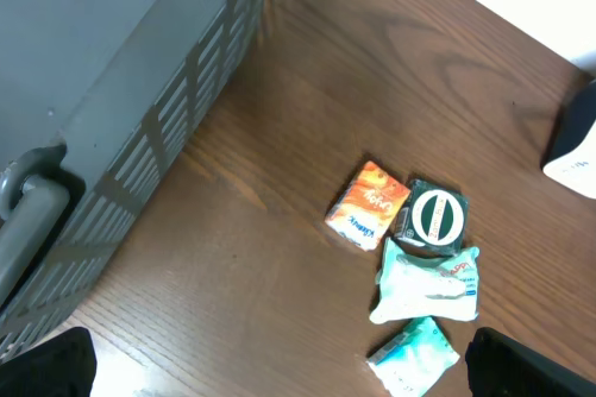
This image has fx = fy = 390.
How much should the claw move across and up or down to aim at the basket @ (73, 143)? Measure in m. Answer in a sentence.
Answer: You'd go 0.055 m to the left and 0.044 m up.
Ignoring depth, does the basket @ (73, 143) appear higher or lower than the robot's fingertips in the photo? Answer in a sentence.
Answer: In the photo, the basket @ (73, 143) appears higher than the robot's fingertips.
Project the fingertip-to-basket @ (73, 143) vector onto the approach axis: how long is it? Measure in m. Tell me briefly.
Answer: Around 0.032 m to go.
